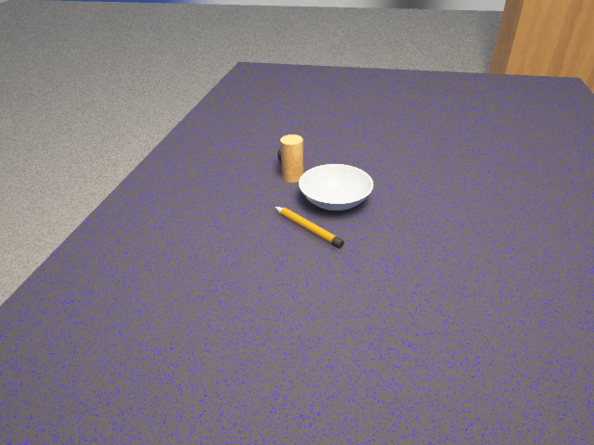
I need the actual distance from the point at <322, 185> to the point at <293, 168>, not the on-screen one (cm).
6 centimetres
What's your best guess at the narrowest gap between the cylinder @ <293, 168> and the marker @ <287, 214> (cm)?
8 centimetres
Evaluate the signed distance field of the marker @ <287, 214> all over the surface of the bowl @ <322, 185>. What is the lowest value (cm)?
3 centimetres
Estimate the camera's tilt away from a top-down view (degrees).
53 deg
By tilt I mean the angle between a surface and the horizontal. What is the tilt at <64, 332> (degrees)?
0 deg
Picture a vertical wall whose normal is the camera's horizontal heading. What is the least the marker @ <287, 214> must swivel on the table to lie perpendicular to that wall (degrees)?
45 deg
